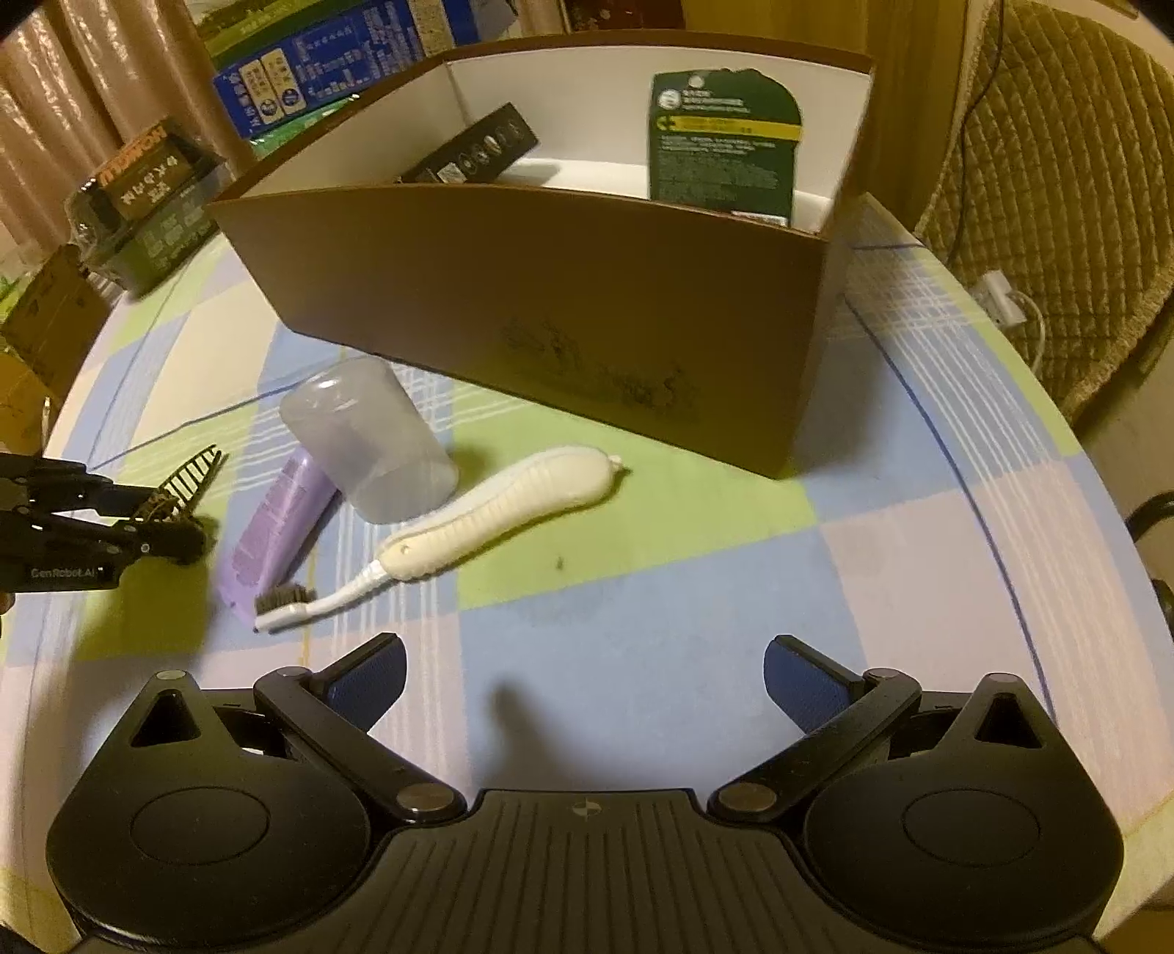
[request] Quick question, how long is the cream curved plastic handle at pixel <560, 478> (m)?
[reply] 0.108
[request] Would the cream curved plastic handle at pixel <560, 478> go between two walls 0.05m apart?
[reply] Yes
[request] Estimate the distance from the camera to the green package at pixel <723, 130>. [m]
[reply] 0.255
[request] Length of the straight line joining the green package at pixel <723, 130> and the cream curved plastic handle at pixel <560, 478> (m)?
[reply] 0.229
[request] Depth check: which is nearer the camera, the box at pixel <679, 326> or the cream curved plastic handle at pixel <560, 478>?
[reply] box
